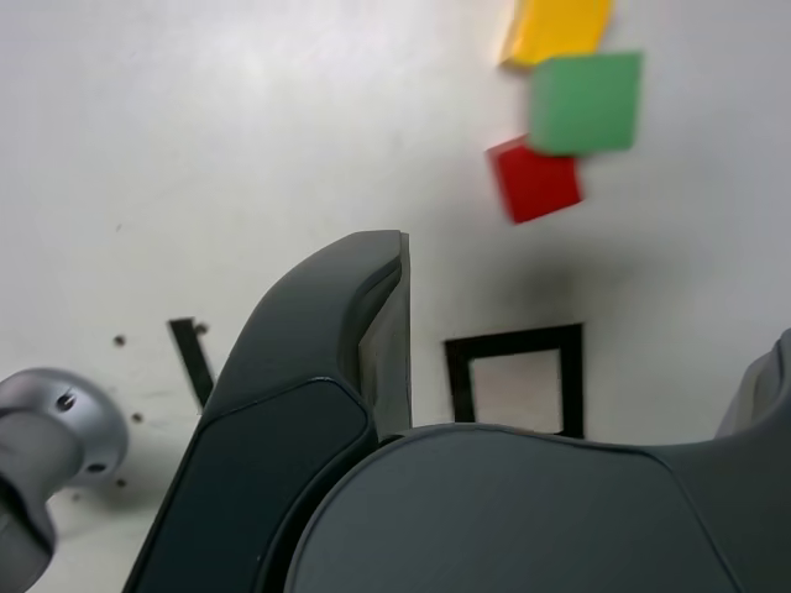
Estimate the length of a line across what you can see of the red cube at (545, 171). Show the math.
Actual size ≈ 4.4 cm
Edges: (498, 187), (576, 161)
Size in pixels = √((576 - 498)² + (187 - 161)²) = 82 px
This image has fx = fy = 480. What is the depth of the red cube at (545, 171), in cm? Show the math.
Depth = focal length × actual size / size in pixels = 480 × 4.4 / 82 = 25.8 cm
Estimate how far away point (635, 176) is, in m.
0.286
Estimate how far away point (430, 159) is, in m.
0.290
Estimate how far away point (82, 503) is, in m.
0.412
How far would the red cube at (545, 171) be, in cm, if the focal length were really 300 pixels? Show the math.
Depth = focal length × actual size / size in pixels = 300 × 4.4 / 82 = 16.1 cm
